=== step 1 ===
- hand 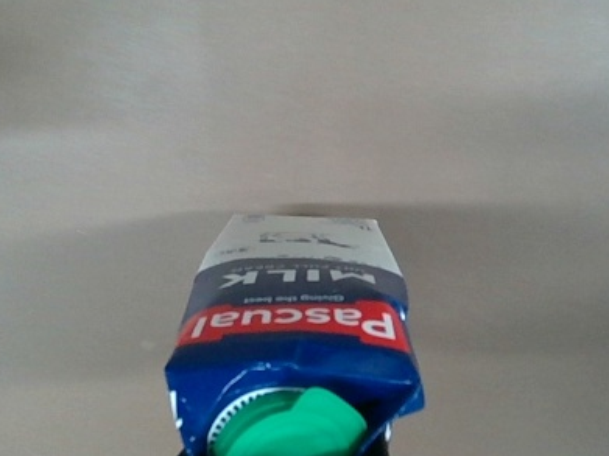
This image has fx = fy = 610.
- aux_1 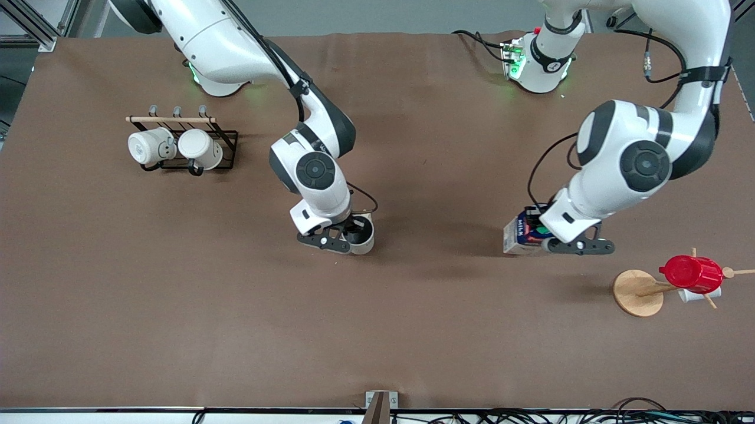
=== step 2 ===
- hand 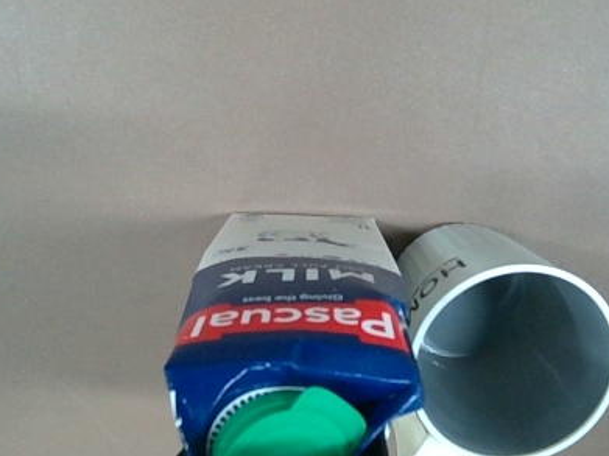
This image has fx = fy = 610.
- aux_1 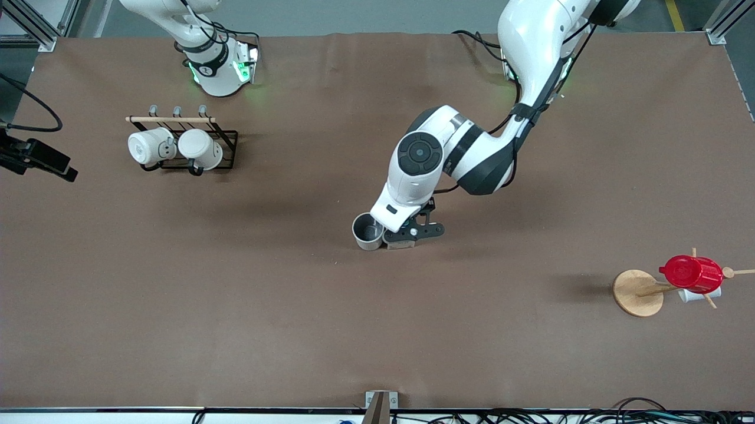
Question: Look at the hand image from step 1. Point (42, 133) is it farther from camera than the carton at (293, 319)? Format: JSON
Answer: {"value": true}

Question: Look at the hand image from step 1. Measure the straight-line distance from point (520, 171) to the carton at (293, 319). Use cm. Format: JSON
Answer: {"value_cm": 24.6}

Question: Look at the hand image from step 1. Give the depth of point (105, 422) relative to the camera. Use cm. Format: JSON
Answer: {"value_cm": 39.7}

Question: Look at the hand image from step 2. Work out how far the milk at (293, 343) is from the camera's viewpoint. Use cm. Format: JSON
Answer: {"value_cm": 14.0}

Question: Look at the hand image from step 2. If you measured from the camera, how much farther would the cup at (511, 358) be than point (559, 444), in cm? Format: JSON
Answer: {"value_cm": 6.5}

